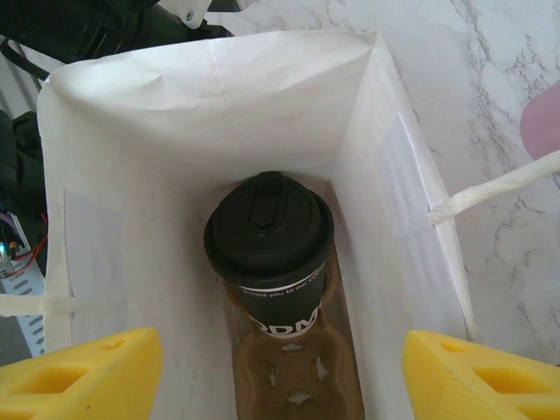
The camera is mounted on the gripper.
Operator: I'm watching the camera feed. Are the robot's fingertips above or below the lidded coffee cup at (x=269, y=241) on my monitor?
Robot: Below.
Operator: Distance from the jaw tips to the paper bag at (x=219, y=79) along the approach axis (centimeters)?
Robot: Roughly 6.7 cm.
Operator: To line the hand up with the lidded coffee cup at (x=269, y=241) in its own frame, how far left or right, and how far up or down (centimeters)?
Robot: Left: 0.8 cm, down: 3.8 cm.
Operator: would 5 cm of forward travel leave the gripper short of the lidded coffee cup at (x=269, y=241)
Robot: Yes.
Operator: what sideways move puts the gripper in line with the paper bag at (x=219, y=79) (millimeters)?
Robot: Left: 23 mm.
